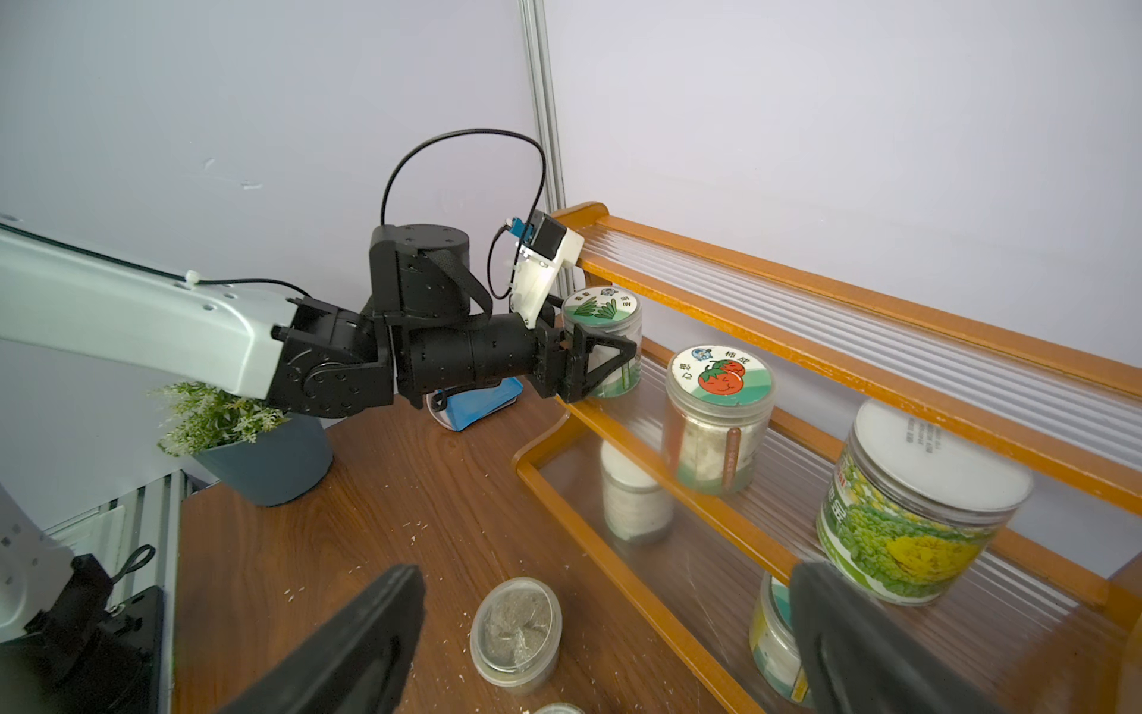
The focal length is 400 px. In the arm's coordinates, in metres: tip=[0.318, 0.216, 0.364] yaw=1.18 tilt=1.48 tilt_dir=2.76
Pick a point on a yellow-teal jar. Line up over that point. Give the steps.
Yellow-teal jar: pixel (772, 638)
Going straight down, the gripper lands: below the image
Gap right in the image ≈ 0.128 m
Gap up in the image ≈ 0.106 m
Image right, in the arm's axes = (cos(yaw), sin(yaw)) = (cos(1.18), sin(1.18)) = (0.381, 0.925)
Image up, in the arm's axes = (-sin(yaw), cos(yaw)) = (-0.925, 0.381)
Move = gap right * image right + gap up * image up = 0.128 * (0.381, 0.925) + 0.106 * (-0.925, 0.381) = (-0.049, 0.159) m
Goal = tip + move = (0.318, 0.216) + (-0.049, 0.159) = (0.269, 0.375) m
Length of the move = sqrt((-0.049)^2 + 0.159^2) = 0.166 m
Lined up before moving (within 0.02 m)? 0.166 >= 0.02, so no
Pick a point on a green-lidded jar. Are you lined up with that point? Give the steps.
Green-lidded jar: pixel (604, 308)
Going straight down, the gripper lands: below the image
Gap right in the image ≈ 0.009 m
Gap up in the image ≈ 0.326 m
Image right, in the arm's axes = (cos(yaw), sin(yaw)) = (cos(1.18), sin(1.18)) = (0.381, 0.925)
Image up, in the arm's axes = (-sin(yaw), cos(yaw)) = (-0.925, 0.381)
Move = gap right * image right + gap up * image up = 0.009 * (0.381, 0.925) + 0.326 * (-0.925, 0.381) = (-0.298, 0.133) m
Goal = tip + move = (0.318, 0.216) + (-0.298, 0.133) = (0.020, 0.349) m
Length of the move = sqrt((-0.298)^2 + 0.133^2) = 0.326 m
Lined up (within 0.02 m)? 0.326 >= 0.02, so no
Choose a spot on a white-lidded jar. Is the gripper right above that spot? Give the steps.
White-lidded jar: pixel (913, 524)
Going straight down, the gripper lands: below the image
Gap right in the image ≈ 0.175 m
Gap up in the image ≈ 0.093 m
Image right, in the arm's axes = (cos(yaw), sin(yaw)) = (cos(1.18), sin(1.18)) = (0.381, 0.925)
Image up, in the arm's axes = (-sin(yaw), cos(yaw)) = (-0.925, 0.381)
Move = gap right * image right + gap up * image up = 0.175 * (0.381, 0.925) + 0.093 * (-0.925, 0.381) = (-0.019, 0.197) m
Goal = tip + move = (0.318, 0.216) + (-0.019, 0.197) = (0.299, 0.413) m
Length of the move = sqrt((-0.019)^2 + 0.197^2) = 0.198 m
Lined up (within 0.02 m)? 0.198 >= 0.02, so no
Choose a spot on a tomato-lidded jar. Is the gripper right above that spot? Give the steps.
Tomato-lidded jar: pixel (717, 422)
Going straight down, the gripper lands: below the image
Gap right in the image ≈ 0.089 m
Gap up in the image ≈ 0.178 m
Image right, in the arm's axes = (cos(yaw), sin(yaw)) = (cos(1.18), sin(1.18)) = (0.381, 0.925)
Image up, in the arm's axes = (-sin(yaw), cos(yaw)) = (-0.925, 0.381)
Move = gap right * image right + gap up * image up = 0.089 * (0.381, 0.925) + 0.178 * (-0.925, 0.381) = (-0.131, 0.150) m
Goal = tip + move = (0.318, 0.216) + (-0.131, 0.150) = (0.187, 0.366) m
Length of the move = sqrt((-0.131)^2 + 0.150^2) = 0.199 m
Lined up (within 0.02 m)? 0.199 >= 0.02, so no
